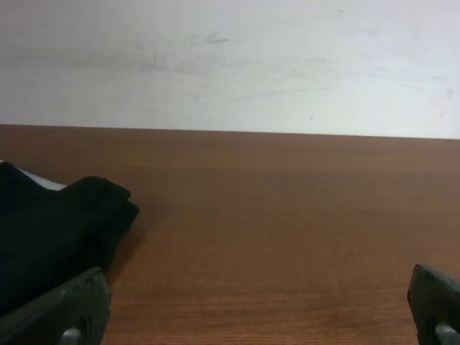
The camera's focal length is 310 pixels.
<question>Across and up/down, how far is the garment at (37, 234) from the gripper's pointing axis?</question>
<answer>7.7 inches left, 3.7 inches down</answer>
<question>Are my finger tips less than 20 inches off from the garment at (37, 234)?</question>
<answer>yes</answer>
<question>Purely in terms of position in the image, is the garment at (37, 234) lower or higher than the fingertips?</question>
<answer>higher</answer>
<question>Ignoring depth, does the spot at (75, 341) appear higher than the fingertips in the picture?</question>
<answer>no</answer>
